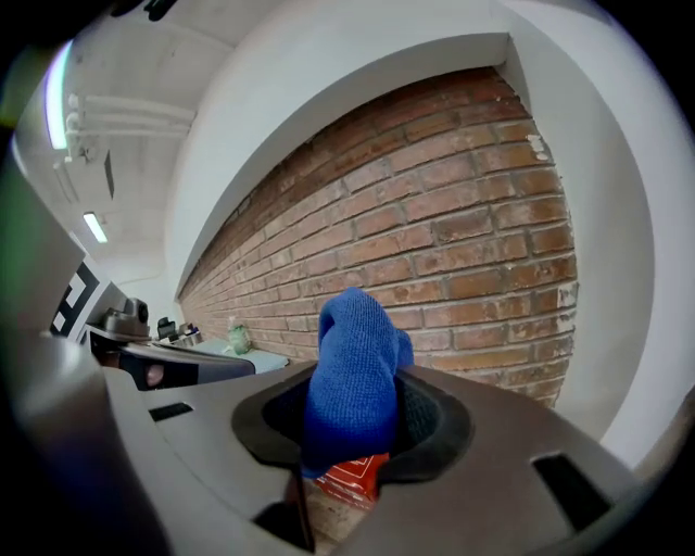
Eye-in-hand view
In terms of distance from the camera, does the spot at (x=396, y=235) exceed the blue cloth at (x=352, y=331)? Yes.
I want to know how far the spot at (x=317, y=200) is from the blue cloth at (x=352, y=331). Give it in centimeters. 44.1 centimeters.
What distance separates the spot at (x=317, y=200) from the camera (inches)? 17.1 inches.
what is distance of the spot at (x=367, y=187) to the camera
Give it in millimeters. 359 millimeters.
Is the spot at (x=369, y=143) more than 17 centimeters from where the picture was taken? Yes.
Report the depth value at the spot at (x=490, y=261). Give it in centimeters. 26.6 centimeters.
